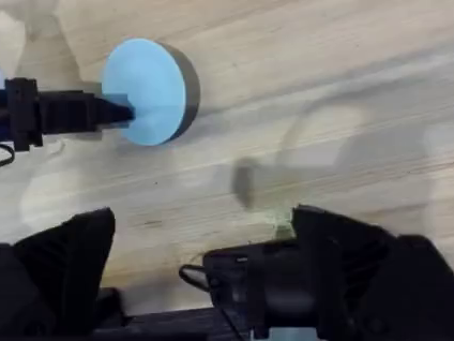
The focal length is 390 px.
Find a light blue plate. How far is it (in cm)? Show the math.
Location: (142, 82)
Edges: (122, 43), (170, 139)
Span in the image = sqrt((170 - 122)^2 + (139 - 43)^2) = 107 px
True span: about 11.6 cm
Distance = focal length * true span / span in the image = 390 * 11.6 / 107 = 42.3 cm
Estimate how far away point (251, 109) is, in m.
0.424
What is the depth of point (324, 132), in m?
0.409
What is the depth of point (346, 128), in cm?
40.4
